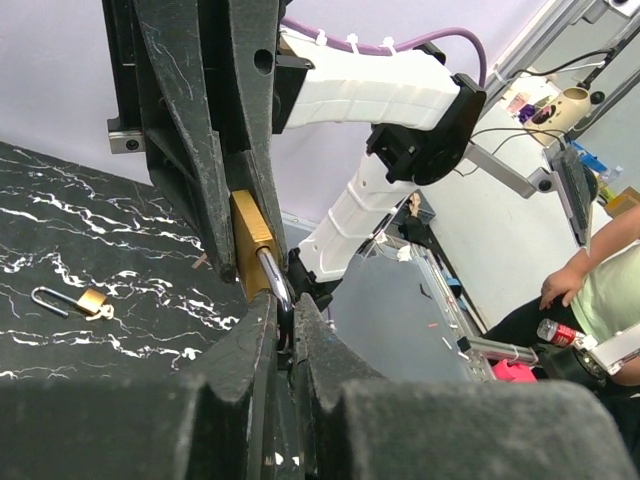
Q: Let me know the depth of pixel <149, 244>. (in centimetres) Answer in a sentence.
A: Seen from the camera, pixel <149, 244> lies at a depth of 67.0 centimeters.
Q: Guess how far pixel <332, 22> is from the lens. (in centimetres) Answer in a sentence.
A: The depth of pixel <332, 22> is 67.6 centimeters.
Q: is pixel <263, 284> closer than 30 centimeters to the camera
A: yes
Q: What distance is there between pixel <263, 284> and pixel <74, 372>? (in centimetres) Answer in a sentence.
A: The segment joining pixel <263, 284> and pixel <74, 372> has a length of 44.2 centimeters.
Q: What is the depth value of pixel <406, 224>? (in centimetres) Answer in a sentence.
A: The camera sees pixel <406, 224> at a depth of 296.1 centimeters.
Q: What's the z-distance of pixel <386, 403> from the camera? (in centimetres) Answer in a sentence.
A: The range from the camera to pixel <386, 403> is 3.3 centimeters.
